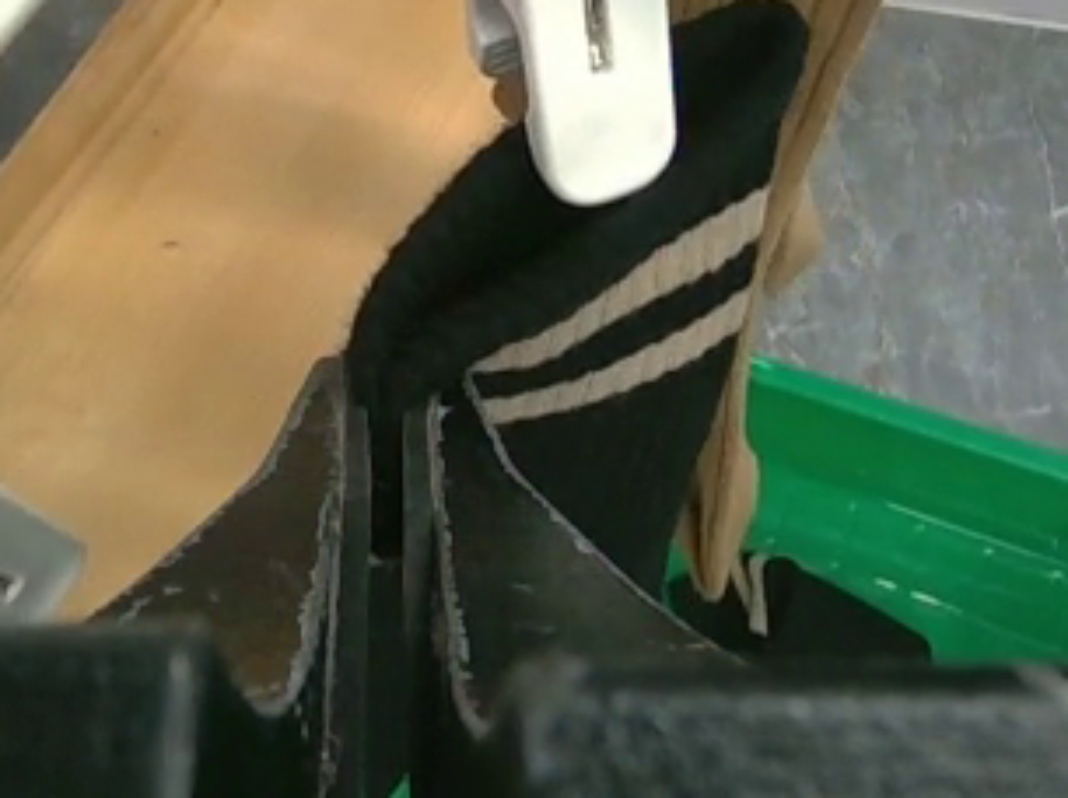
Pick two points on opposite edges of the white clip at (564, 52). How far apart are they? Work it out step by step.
Real span ≈ 1.9 cm
Edge pixels: (479, 59), (668, 45)
Apparent span = √((668 − 479)² + (59 − 45)²) = 190 px
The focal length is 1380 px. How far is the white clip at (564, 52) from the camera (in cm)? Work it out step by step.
Depth = focal length × real span ÷ apparent span = 1380 × 1.9 ÷ 190 = 13.8 cm
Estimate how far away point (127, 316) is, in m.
0.632
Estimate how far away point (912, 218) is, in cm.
61.7
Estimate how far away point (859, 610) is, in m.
0.507
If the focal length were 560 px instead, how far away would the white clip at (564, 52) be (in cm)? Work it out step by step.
Depth = focal length × real span ÷ apparent span = 560 × 1.9 ÷ 190 = 5.6 cm
